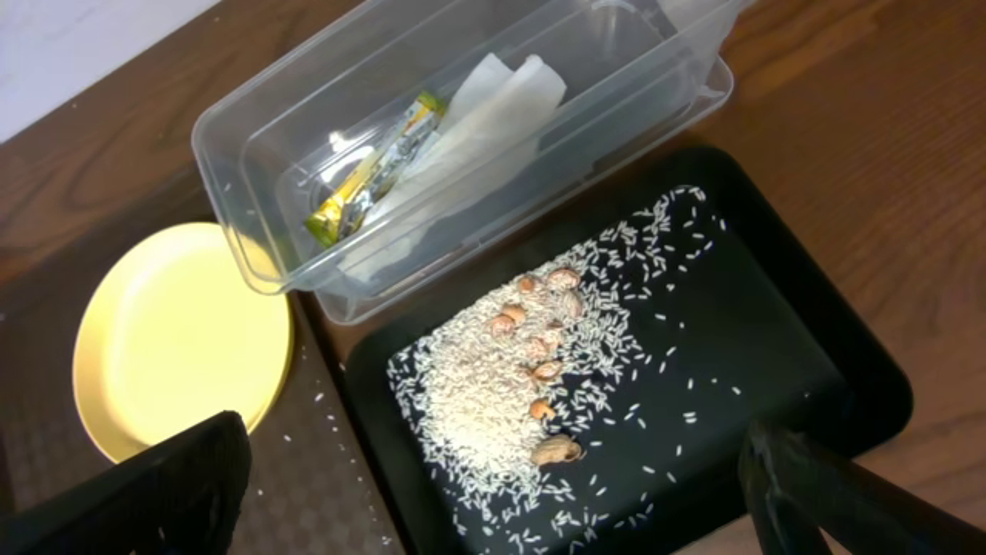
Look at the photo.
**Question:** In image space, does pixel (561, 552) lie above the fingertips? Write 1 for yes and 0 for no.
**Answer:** 0.

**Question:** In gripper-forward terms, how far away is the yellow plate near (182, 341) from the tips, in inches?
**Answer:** Roughly 10.0 in.

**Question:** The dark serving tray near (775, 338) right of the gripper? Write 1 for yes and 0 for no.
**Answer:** 1

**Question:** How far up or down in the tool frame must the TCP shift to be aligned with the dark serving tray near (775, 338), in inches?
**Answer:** You'd move 3.4 in down.

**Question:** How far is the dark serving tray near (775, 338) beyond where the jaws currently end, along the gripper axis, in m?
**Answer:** Looks like 0.185 m.

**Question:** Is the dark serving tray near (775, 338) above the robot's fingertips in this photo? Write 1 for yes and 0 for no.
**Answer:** 1.

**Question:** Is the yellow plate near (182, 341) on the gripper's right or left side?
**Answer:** Left, I think.

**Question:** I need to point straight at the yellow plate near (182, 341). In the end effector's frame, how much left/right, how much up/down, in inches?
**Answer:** Shift 9.4 in left and 5.3 in down.

